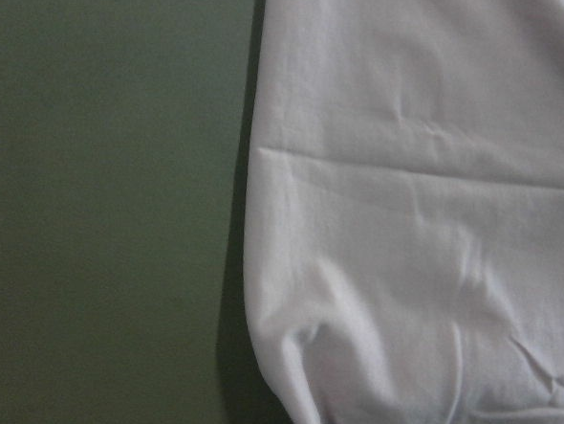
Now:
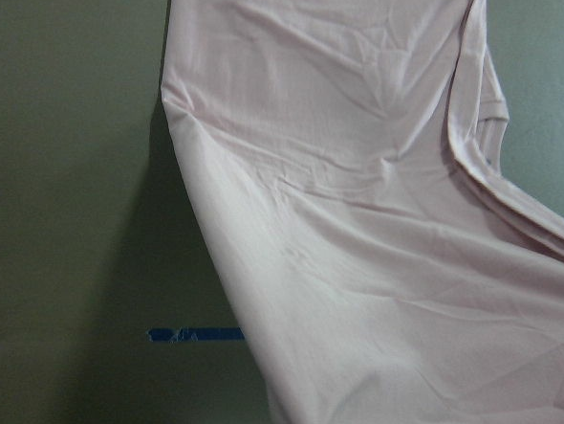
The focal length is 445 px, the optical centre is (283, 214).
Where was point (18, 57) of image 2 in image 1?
out of view
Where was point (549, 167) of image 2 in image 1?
out of view
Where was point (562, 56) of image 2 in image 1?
out of view
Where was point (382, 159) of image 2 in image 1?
out of view
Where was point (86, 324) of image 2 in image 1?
out of view
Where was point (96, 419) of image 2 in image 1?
out of view
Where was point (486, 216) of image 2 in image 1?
out of view
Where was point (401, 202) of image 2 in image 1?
out of view
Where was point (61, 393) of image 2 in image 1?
out of view
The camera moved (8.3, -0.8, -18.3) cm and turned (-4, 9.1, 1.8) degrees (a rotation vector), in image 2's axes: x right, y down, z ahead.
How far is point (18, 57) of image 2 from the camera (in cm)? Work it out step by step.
In image 1: out of view, so can't triangulate
Depth: about 31.9 cm
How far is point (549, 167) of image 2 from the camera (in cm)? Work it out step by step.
In image 1: out of view, so can't triangulate
Depth: about 49.0 cm
